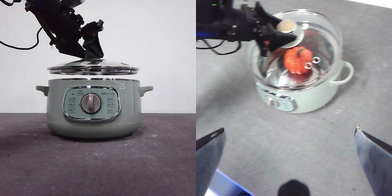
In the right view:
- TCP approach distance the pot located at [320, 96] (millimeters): 314
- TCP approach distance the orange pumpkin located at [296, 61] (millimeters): 393
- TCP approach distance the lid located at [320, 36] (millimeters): 428
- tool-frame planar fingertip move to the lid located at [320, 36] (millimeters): right: 84 / up: 43
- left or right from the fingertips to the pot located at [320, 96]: right
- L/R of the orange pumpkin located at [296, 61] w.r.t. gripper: right
